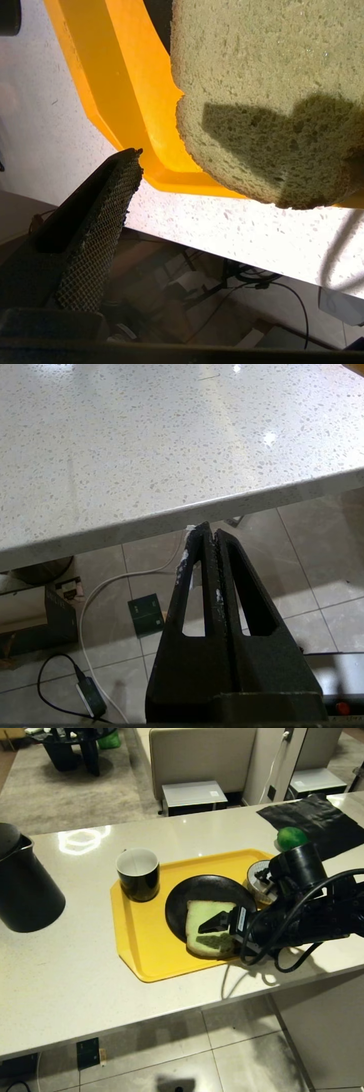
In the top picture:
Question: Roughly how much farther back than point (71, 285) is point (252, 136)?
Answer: 40 mm

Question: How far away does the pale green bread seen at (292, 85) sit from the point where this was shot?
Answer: 101 mm

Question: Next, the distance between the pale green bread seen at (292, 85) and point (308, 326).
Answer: 1332 mm

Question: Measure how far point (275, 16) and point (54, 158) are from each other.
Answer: 407 mm

